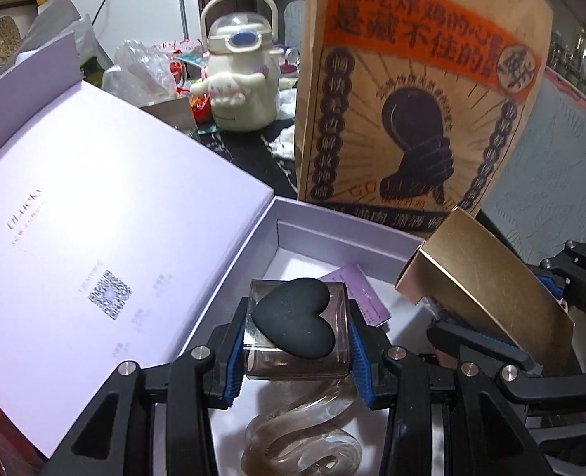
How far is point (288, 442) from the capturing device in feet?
0.29

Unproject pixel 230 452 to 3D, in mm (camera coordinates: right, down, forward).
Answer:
(-37, 127, 107)

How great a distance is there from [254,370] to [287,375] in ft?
0.04

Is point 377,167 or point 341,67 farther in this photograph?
point 377,167

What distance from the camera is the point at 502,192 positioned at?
1.598 ft

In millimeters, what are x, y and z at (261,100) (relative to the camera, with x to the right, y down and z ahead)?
(-36, -155, 255)

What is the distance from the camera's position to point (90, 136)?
116 millimetres

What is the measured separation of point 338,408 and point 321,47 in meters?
0.17

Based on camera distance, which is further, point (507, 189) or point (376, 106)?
point (507, 189)

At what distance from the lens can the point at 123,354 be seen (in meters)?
0.09

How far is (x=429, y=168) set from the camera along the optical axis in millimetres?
134

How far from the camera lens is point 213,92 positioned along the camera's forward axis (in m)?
0.24

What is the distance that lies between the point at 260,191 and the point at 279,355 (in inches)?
3.86

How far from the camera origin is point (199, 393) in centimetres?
6.0

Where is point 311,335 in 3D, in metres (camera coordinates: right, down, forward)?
(0.007, 0.036, 0.089)

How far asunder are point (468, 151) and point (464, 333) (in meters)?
0.10

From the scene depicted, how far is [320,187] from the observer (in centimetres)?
15.3

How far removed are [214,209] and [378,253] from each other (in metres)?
0.10

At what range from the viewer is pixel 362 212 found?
16.5 cm

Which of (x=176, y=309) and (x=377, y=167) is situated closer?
(x=176, y=309)

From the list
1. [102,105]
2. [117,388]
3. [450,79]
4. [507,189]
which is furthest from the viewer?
[507,189]

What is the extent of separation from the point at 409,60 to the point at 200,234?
13.5 cm

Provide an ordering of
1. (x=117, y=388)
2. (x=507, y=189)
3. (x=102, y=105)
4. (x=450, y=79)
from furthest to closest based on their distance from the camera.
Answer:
(x=507, y=189)
(x=102, y=105)
(x=450, y=79)
(x=117, y=388)
